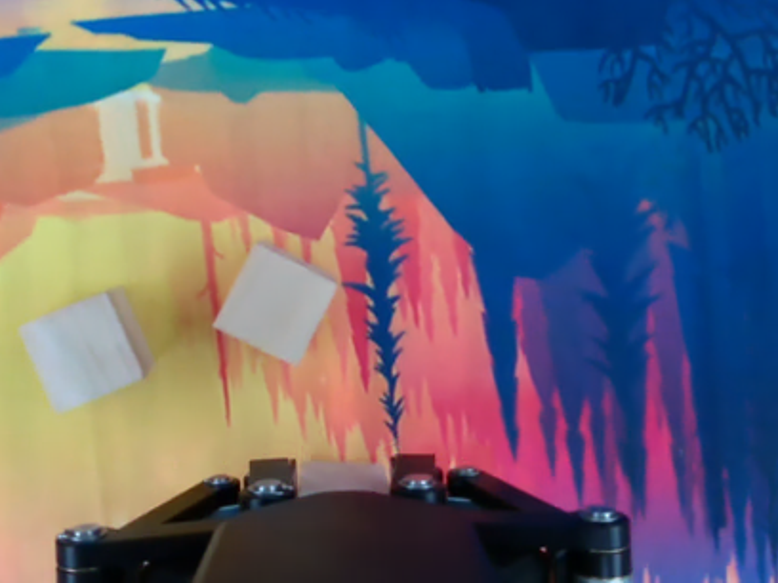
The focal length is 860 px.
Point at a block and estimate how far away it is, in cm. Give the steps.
Position in the image: (84, 341)
Edges: (69, 305), (106, 393)
Span in the image = sqrt((106 - 69)**2 + (393 - 305)**2) = 95 px
Actual span ~ 3.0 cm
Distance from the camera = focal length * actual span / span in the image = 860 * 3.0 / 95 = 27.2 cm
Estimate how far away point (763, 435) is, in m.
0.314
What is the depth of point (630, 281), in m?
0.308
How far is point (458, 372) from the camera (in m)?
0.307
